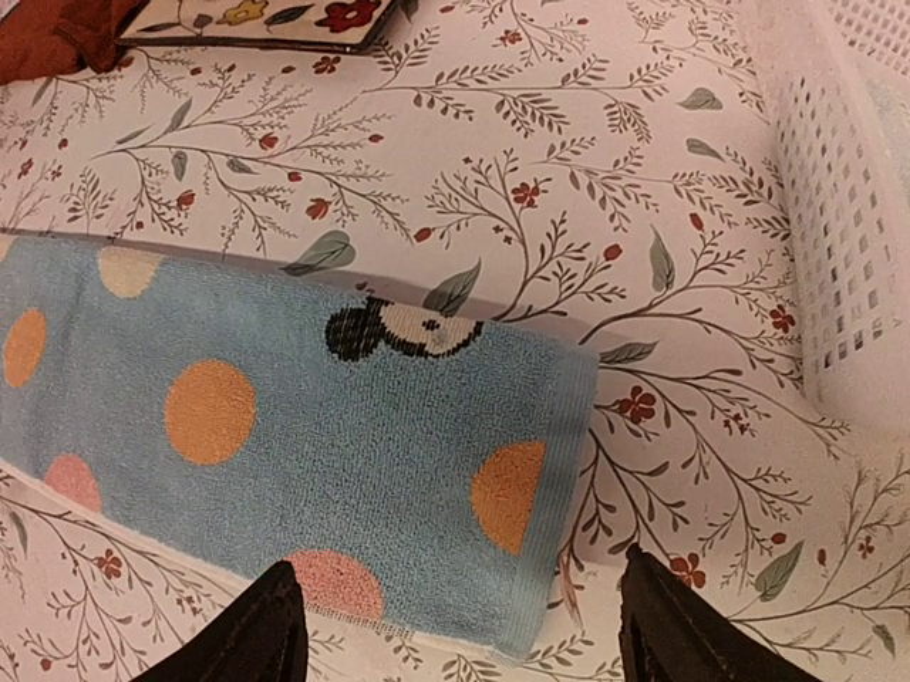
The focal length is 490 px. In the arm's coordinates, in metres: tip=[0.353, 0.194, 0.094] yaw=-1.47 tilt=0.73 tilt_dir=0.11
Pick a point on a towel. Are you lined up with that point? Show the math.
Towel: pixel (250, 419)
Spot straight below the gripper: (465, 540)
Gap right in the image ≈ -0.085 m
Gap up in the image ≈ 0.045 m
Image right, in the arm's axes = (cos(yaw), sin(yaw)) = (cos(-1.47), sin(-1.47)) = (0.101, -0.995)
Image up, in the arm's axes = (-sin(yaw), cos(yaw)) = (0.995, 0.101)
Move = gap right · image right + gap up · image up = -0.085 · (0.101, -0.995) + 0.045 · (0.995, 0.101) = (0.036, 0.089) m
Goal = tip + move = (0.353, 0.194) + (0.036, 0.089) = (0.389, 0.283) m
Distance to move = √(0.036² + 0.089²) = 0.096 m
Lined up (within 0.02 m)? 0.096 ≥ 0.02, so no
